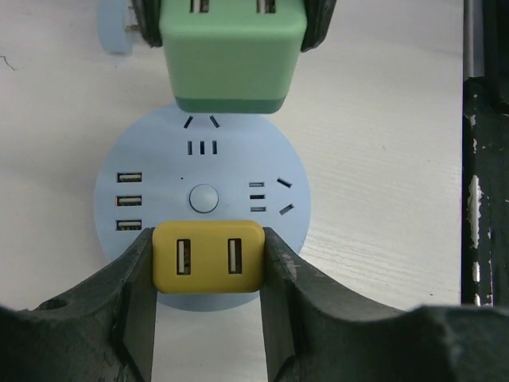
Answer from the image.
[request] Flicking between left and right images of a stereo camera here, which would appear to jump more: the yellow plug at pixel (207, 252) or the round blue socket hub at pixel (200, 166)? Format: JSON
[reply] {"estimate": "the yellow plug"}
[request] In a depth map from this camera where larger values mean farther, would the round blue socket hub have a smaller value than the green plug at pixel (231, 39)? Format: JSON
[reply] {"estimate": "no"}
